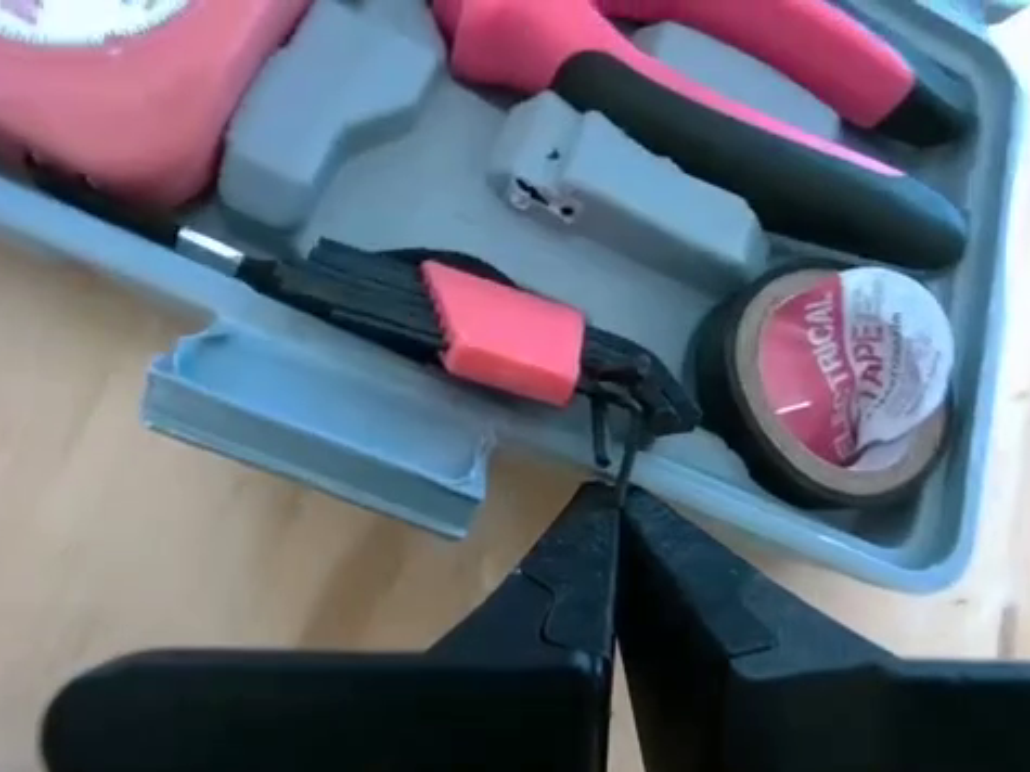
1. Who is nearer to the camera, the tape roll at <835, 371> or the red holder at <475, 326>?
I'd say the red holder.
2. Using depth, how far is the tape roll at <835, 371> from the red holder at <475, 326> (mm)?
Around 63 mm, point to point.
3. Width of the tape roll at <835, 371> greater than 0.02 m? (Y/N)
Y
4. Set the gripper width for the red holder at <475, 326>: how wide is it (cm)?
My estimate is 1.9 cm.
